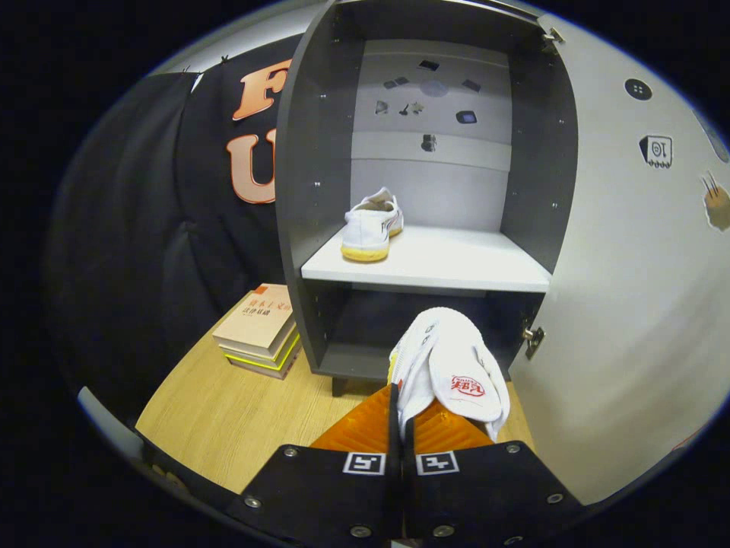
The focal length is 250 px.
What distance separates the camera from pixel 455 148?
1.499 ft

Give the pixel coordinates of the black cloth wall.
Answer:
[156,213]

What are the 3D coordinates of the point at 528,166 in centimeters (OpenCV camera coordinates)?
(29.8, -24.3, 35.7)

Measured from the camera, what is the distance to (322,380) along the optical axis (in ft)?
1.699

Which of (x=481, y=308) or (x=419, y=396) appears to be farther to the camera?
(x=481, y=308)

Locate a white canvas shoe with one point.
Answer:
(452, 369)

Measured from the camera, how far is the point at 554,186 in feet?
0.905

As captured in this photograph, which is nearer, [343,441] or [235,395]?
[343,441]

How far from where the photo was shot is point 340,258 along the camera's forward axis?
36.6 cm

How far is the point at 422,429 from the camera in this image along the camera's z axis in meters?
0.087

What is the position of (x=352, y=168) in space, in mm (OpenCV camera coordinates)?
(-35, -274, 521)

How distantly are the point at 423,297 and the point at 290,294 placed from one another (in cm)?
37.0

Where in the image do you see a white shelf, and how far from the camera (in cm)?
(452, 266), 33.3 cm

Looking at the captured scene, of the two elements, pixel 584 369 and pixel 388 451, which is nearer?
pixel 388 451

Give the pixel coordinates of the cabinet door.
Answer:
[635,304]

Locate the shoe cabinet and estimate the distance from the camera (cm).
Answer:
(315, 190), 35.8 cm

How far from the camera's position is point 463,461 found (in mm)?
54

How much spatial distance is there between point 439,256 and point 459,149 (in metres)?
0.311

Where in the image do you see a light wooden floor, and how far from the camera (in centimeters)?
[224,418], 38.1 centimeters

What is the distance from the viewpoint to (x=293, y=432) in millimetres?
369

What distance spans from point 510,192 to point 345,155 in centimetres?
36.6

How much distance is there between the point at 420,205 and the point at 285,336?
47.5 centimetres

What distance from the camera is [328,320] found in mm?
474
